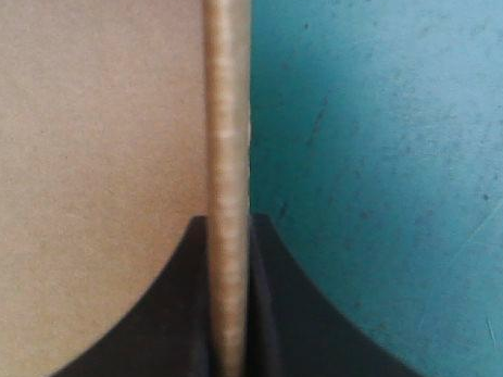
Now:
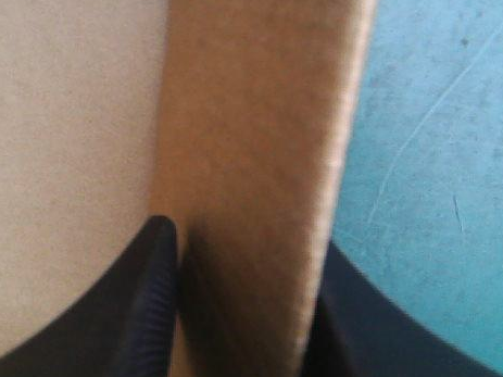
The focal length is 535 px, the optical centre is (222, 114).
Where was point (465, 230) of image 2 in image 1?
[498, 349]
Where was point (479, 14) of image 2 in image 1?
[496, 178]
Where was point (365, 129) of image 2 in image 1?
[412, 257]
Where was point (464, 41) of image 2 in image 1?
[485, 197]
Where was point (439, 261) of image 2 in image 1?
[477, 373]
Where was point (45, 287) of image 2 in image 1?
hidden
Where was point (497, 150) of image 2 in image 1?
out of view
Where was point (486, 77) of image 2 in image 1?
out of view
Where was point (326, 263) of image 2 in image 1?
on the gripper
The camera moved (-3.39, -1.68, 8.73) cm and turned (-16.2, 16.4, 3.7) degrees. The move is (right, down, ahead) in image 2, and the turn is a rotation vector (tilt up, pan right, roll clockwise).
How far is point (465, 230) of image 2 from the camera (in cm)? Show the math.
In image 1: (498, 349)
Lens distortion: small
Corrected for the turn = (498, 349) rotated by (16.2, -16.4, -3.7) degrees = (320, 160)
Shift in x = 320 - 465 = -145 px
Pixels from centre = 320 - 222 = 98 px
Depth = (focal length * move right - pixels from centre * move ahead) / shift = (535 * (-3.39) - 98 * 8.73) / (-145) = (-1813.65 - 855.54) / (-145) = -2669.19 / (-145) = 18.4 cm
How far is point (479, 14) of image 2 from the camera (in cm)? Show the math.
In image 1: (496, 178)
Lens distortion: small
Corrected for the turn = (496, 178) rotated by (16.2, -16.4, -3.7) degrees = (323, 14)
Shift in x = 323 - 479 = -156 px
Pixels from centre = 323 - 222 = 101 px
Depth = (focal length * move right - pixels from centre * move ahead) / shift = (535 * (-3.39) - 101 * 8.73) / (-156) = (-1813.65 - 881.73) / (-156) = -2695.38 / (-156) = 17.3 cm
